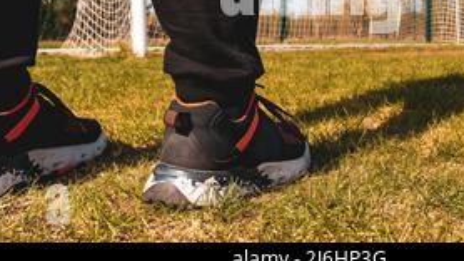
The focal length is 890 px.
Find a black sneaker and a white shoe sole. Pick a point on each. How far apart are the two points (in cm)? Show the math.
Black sneaker: pixel (226, 153), depth ~ 143.9 cm
White shoe sole: pixel (219, 183), depth ~ 142.8 cm
Gap across the image ~ 4.7 cm
Depth gap = 143.9 - 142.8 = 1.1 cm
Total distance = sqrt(gap across the image**2 + depth gap**2) = sqrt(4.7**2 + 1.1**2) = 4.8 cm
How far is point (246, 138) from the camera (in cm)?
146.8
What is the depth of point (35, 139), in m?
1.523
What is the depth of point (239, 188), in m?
1.445
